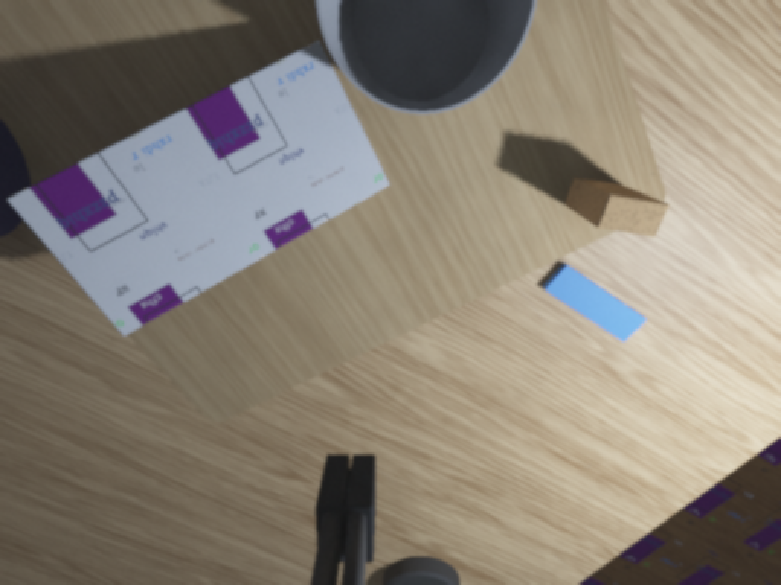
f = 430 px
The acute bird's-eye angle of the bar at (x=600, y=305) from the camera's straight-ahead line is 62°.
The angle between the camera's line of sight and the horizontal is 65°.
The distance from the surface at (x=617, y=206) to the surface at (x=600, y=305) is 11 centimetres.
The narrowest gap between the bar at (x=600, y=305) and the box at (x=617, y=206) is 4 centimetres.
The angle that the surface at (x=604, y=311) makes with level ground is 0°.
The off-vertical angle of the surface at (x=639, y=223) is 90°.
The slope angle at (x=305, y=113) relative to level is 21°.
